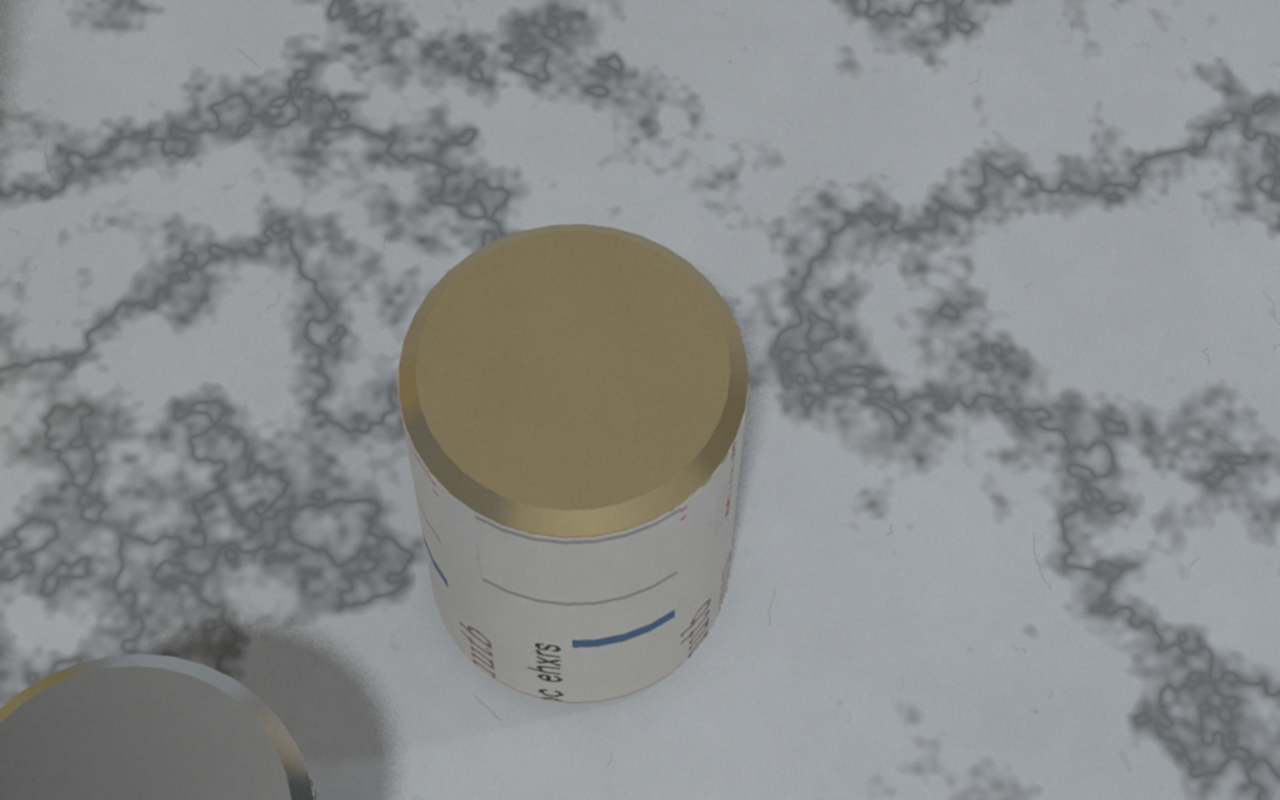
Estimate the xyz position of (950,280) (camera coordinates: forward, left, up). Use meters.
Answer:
(0.649, -0.082, 0.032)

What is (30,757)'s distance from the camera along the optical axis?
0.474 meters

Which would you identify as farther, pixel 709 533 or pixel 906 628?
pixel 906 628

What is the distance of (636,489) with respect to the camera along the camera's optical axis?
500mm

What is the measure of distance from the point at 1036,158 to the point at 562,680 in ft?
0.666

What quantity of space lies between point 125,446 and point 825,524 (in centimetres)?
17.9

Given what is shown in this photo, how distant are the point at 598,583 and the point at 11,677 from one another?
0.165 metres

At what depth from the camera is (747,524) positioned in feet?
2.025

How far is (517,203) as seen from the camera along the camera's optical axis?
658mm

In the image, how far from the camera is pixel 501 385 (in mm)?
511

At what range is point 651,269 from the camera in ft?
1.717

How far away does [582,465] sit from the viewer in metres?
0.503

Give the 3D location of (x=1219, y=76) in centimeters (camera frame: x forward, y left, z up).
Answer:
(67.9, -16.1, 9.0)

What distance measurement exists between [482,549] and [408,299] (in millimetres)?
141

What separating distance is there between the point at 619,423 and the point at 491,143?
180 millimetres

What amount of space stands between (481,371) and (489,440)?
0.053 ft

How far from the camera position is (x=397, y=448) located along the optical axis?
62.6cm

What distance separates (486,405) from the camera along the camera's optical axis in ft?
1.669

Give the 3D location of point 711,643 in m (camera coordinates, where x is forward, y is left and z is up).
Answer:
(0.603, -0.018, -0.060)

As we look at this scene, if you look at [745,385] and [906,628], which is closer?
[745,385]
